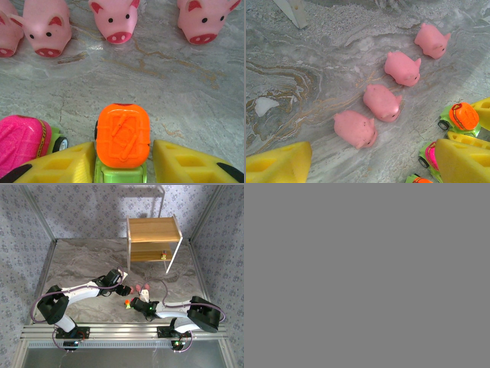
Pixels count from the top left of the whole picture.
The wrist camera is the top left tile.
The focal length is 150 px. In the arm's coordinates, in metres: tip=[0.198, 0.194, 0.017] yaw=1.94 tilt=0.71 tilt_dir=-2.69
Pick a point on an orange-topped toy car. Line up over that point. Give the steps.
Orange-topped toy car: pixel (123, 141)
Going straight down, the gripper lands at: (124, 147)
Error right in the picture: about 0.001 m
Error up in the picture: about 0.006 m
Picture right, in the arm's axes = (cos(yaw), sin(yaw)) = (cos(1.94), sin(1.94)) = (-0.361, 0.933)
Picture up, in the arm's axes = (-sin(yaw), cos(yaw)) = (-0.933, -0.361)
Move = error right * picture right + error up * picture up = 0.001 * (-0.361, 0.933) + 0.006 * (-0.933, -0.361) = (-0.006, -0.001) m
Target = tip + move = (0.198, 0.194) + (-0.006, -0.001) = (0.192, 0.193) m
Distance to move = sqrt((-0.006)^2 + (-0.001)^2) = 0.006 m
Lined up before moving (within 0.02 m)? 0.006 < 0.02, so yes
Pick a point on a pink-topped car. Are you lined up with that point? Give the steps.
Pink-topped car: pixel (21, 141)
Going straight down, the gripper lands at: (124, 147)
Error right in the picture: about -0.047 m
Error up in the picture: about 0.006 m
Picture right, in the arm's axes = (cos(yaw), sin(yaw)) = (cos(1.94), sin(1.94)) = (-0.361, 0.933)
Picture up, in the arm's axes = (-sin(yaw), cos(yaw)) = (-0.933, -0.361)
Move = error right * picture right + error up * picture up = -0.047 * (-0.361, 0.933) + 0.006 * (-0.933, -0.361) = (0.011, -0.046) m
Target = tip + move = (0.198, 0.194) + (0.011, -0.046) = (0.209, 0.148) m
Distance to move = sqrt(0.011^2 + (-0.046)^2) = 0.047 m
Lined up (within 0.02 m)? 0.047 >= 0.02, so no
